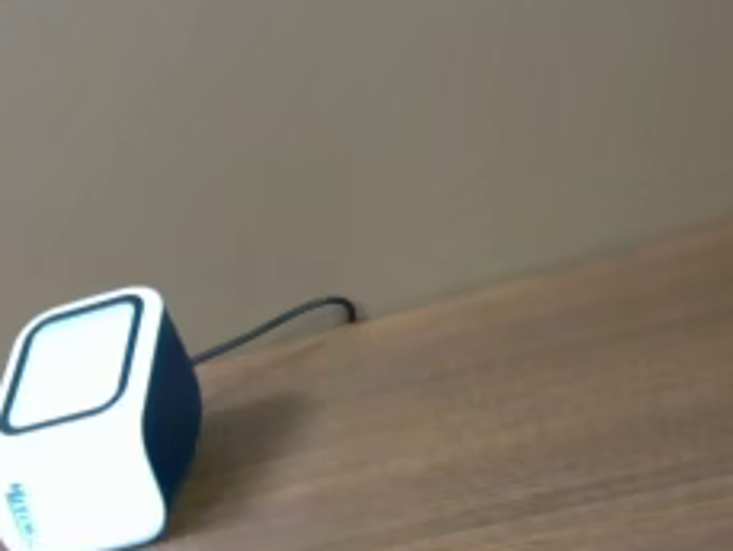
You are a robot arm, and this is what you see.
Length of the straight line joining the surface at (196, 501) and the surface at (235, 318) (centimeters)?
16.5 cm
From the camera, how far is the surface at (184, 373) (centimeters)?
Estimated at 56.7 cm.
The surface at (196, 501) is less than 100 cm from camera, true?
Yes
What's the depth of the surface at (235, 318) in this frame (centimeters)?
Estimated at 66.5 cm.
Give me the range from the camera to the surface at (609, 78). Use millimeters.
582 mm or so.
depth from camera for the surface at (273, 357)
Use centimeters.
The depth is 65.6 cm.
